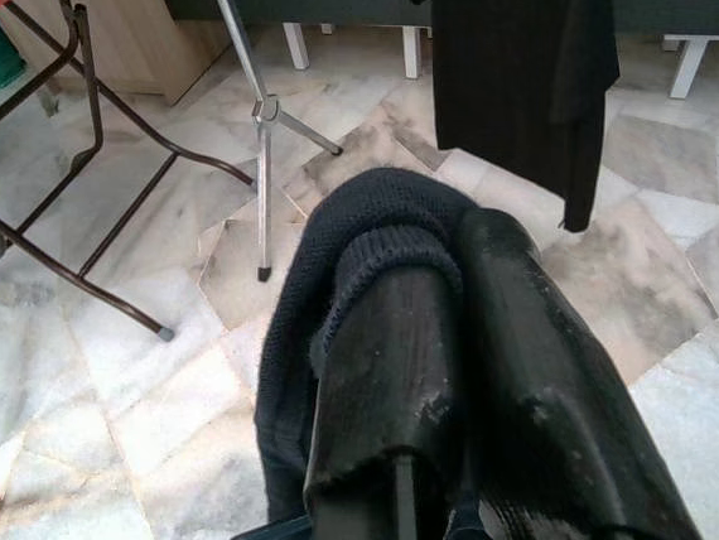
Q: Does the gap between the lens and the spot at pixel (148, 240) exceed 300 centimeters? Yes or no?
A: no
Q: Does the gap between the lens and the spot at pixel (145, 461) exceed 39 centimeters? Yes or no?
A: yes
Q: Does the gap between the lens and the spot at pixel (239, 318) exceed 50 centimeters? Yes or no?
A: yes
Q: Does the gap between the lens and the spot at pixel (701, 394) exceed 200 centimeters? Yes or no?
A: no
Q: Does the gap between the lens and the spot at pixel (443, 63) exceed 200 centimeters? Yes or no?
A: no
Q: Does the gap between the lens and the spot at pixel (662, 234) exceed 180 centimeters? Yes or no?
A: no
